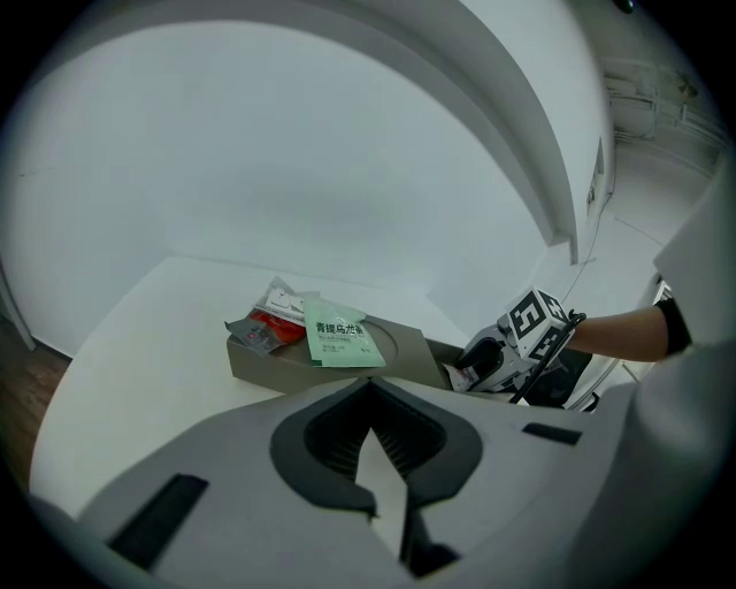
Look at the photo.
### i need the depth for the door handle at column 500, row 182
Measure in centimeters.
The camera can't see the door handle from here.

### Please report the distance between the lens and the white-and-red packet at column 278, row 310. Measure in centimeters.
17.3 centimeters.

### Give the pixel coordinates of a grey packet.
column 251, row 335

